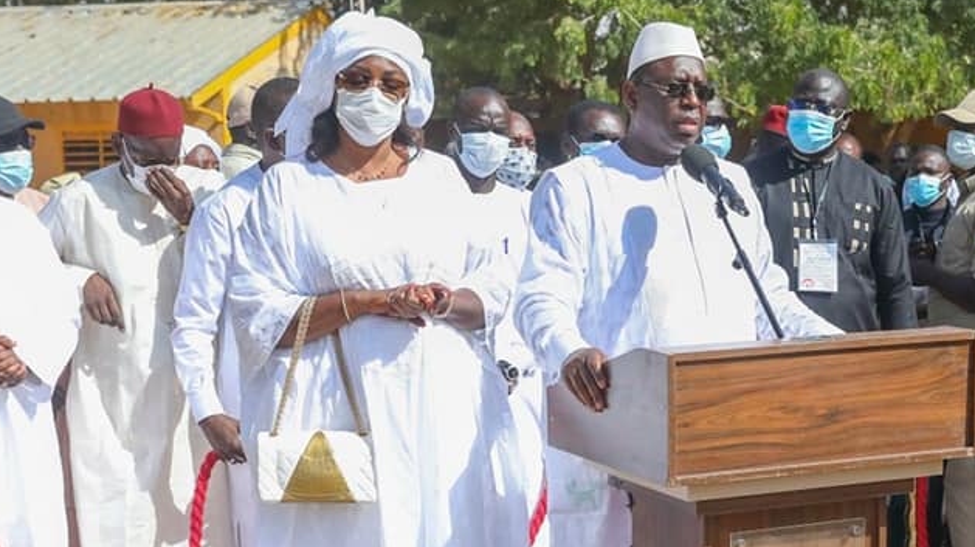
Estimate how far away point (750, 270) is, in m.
4.71
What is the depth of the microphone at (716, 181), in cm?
477.3
